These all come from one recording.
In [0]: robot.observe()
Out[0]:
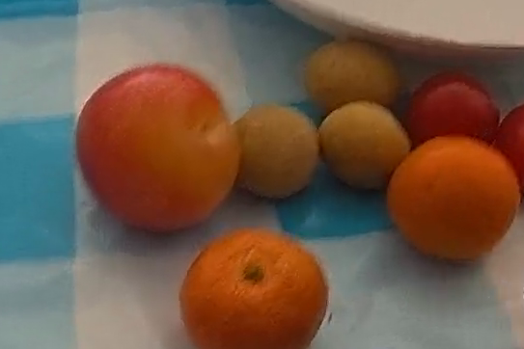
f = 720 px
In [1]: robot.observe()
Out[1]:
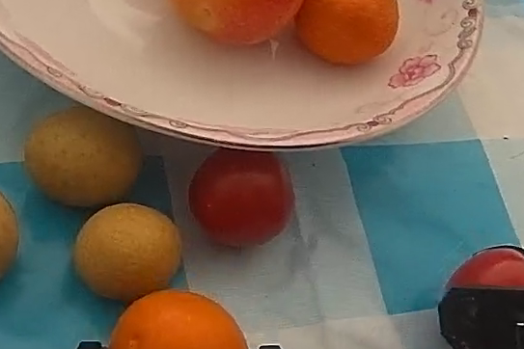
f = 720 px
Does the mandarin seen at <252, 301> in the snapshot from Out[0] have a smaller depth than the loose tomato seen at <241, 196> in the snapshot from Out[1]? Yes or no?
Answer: yes
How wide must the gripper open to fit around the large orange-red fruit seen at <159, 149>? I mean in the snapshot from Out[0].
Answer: 0.040 m
